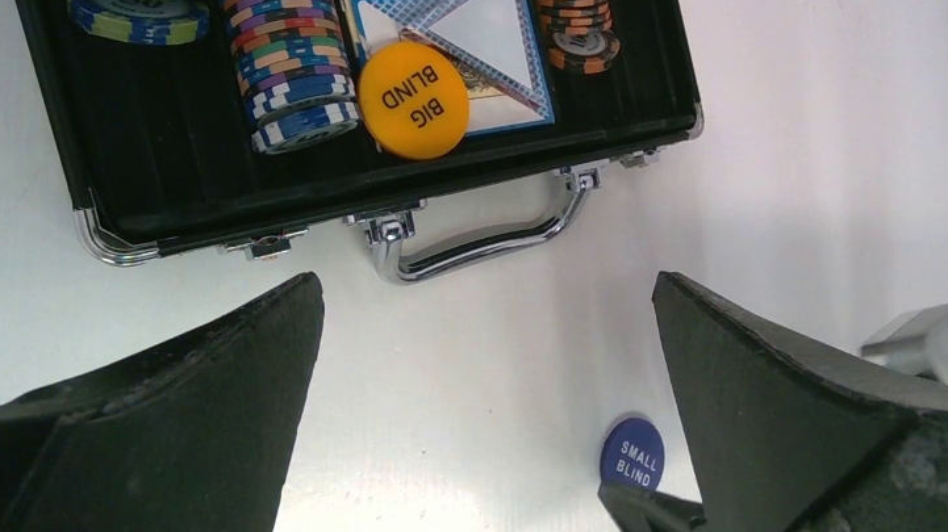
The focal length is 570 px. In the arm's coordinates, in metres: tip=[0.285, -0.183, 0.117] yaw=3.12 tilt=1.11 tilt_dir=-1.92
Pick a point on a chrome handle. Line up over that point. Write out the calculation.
Chrome handle: at (388, 229)
Going straight down, the gripper lands at: (348, 290)
Offset right in the image ≈ 0.005 m
Offset up in the image ≈ 0.024 m
Image right, in the arm's axes = (cos(yaw), sin(yaw)) = (cos(3.12), sin(3.12)) = (-1.000, 0.022)
Image up, in the arm's axes = (-sin(yaw), cos(yaw)) = (-0.022, -1.000)
Move = offset right · image right + offset up · image up = 0.005 · (-1.000, 0.022) + 0.024 · (-0.022, -1.000) = (-0.006, -0.024) m
Target = tip + move = (0.285, -0.183) + (-0.006, -0.024) = (0.279, -0.207) m
Distance to move = √((-0.006)² + (-0.024)²) = 0.025 m
Lined up to begin with (within 0.02 m)? 0.025 ≥ 0.02, so no
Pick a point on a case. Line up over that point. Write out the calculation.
Case: at (176, 191)
Going straight down, the gripper lands at: (348, 290)
Offset right in the image ≈ -0.068 m
Offset up in the image ≈ 0.035 m
Image right, in the arm's axes = (cos(yaw), sin(yaw)) = (cos(3.12), sin(3.12)) = (-1.000, 0.022)
Image up, in the arm's axes = (-sin(yaw), cos(yaw)) = (-0.022, -1.000)
Move = offset right · image right + offset up · image up = -0.068 · (-1.000, 0.022) + 0.035 · (-0.022, -1.000) = (0.067, -0.036) m
Target = tip + move = (0.285, -0.183) + (0.067, -0.036) = (0.352, -0.219) m
Distance to move = √(0.067² + (-0.036)²) = 0.076 m
Lined up to begin with (within 0.02 m)? 0.076 ≥ 0.02, so no
